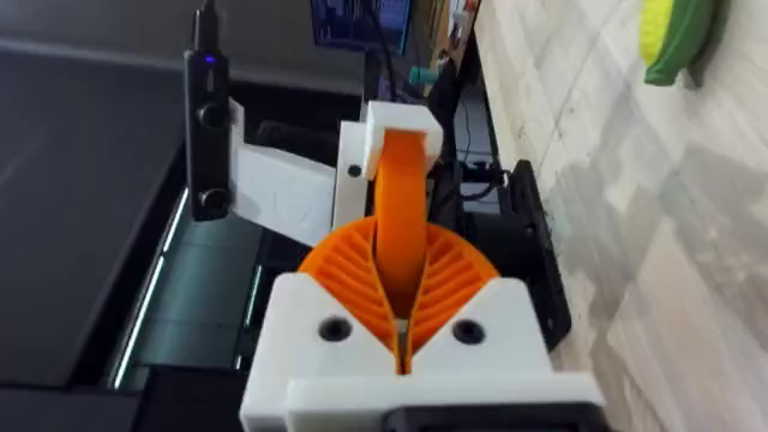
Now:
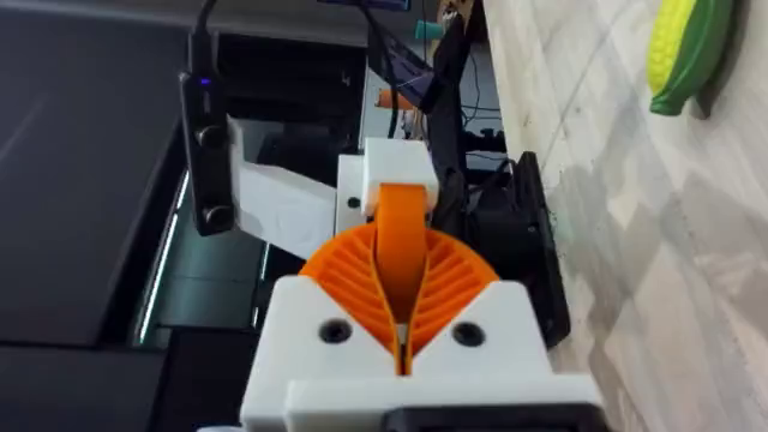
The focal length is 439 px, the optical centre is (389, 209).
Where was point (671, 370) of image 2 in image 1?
[679, 344]
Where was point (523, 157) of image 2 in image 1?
[518, 166]
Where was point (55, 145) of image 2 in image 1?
[46, 180]
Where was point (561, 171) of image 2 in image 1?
[556, 171]
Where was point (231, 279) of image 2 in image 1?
[215, 320]
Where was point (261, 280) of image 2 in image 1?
[245, 327]
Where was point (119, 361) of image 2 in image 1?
[91, 405]
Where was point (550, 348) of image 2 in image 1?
[550, 348]
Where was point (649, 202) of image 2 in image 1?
[648, 182]
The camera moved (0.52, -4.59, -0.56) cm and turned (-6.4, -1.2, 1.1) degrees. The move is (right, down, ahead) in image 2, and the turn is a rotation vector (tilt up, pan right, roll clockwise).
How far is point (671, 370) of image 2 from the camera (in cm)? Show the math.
Same point in image 1: (679, 344)
Lens distortion: small
Without the rotation = (679, 344) rotated by (6.4, 1.2, -1.1) degrees = (686, 288)
Parallax in y = 288 - 370 = -82 px
Pixels from centre = 288 - 209 = 79 px
Depth = (focal length · move down - pixels from centre · move ahead) / parallax = (439 · (-4.59) - 79 · (-0.56)) / (-82) = (-2015.01 - (-44.24)) / (-82) = -1970.77 / (-82) = 24.0 cm
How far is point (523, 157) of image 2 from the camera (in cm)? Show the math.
Same point in image 1: (518, 166)
Lens distortion: small
Without the rotation = (518, 166) rotated by (6.4, 1.2, -1.1) degrees = (529, 113)
Parallax in y = 113 - 157 = -44 px
Pixels from centre = 113 - 209 = -96 px
Depth = (focal length · move down - pixels from centre · move ahead) / parallax = (439 · (-4.59) - (-96) · (-0.56)) / (-44) = (-2015.01 - 53.76) / (-44) = -2068.77 / (-44) = 47.0 cm
